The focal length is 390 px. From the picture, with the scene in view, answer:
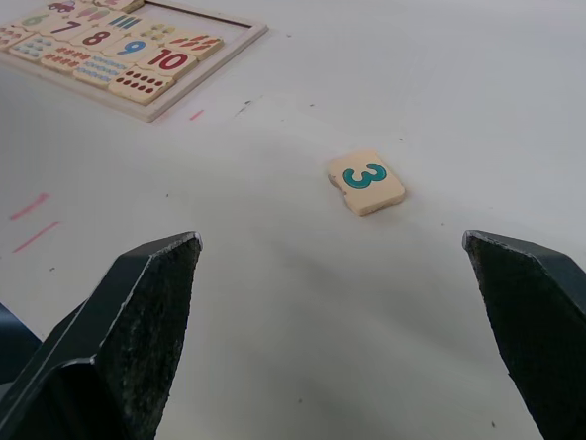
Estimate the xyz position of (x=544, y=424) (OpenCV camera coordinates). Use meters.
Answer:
(0.046, 0.037, 0.070)

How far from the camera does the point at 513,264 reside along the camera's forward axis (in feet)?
0.263

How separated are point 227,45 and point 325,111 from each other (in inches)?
4.13

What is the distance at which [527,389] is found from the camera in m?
0.075

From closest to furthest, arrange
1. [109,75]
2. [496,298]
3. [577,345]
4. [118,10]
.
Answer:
[577,345] < [496,298] < [109,75] < [118,10]

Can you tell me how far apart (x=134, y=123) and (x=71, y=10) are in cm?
17.8

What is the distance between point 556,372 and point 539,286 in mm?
15

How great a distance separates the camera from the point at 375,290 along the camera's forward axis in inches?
5.87

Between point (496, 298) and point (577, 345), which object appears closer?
point (577, 345)

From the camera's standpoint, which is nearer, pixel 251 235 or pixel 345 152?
pixel 251 235

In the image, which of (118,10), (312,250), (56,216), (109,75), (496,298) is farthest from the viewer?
(118,10)

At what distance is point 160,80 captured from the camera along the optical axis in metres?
0.247

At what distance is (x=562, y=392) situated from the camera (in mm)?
65

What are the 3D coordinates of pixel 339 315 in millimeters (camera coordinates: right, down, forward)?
(17, 36, 144)

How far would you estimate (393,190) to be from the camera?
0.584ft

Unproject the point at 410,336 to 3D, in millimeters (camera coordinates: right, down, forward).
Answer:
(41, 40, 134)

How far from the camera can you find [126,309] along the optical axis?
2.47 inches

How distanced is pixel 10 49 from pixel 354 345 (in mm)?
329

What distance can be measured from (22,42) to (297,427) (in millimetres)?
338

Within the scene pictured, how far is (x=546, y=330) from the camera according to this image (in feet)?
0.226

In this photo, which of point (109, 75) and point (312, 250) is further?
point (109, 75)

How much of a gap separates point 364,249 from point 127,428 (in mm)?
117

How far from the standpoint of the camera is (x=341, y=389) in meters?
0.127
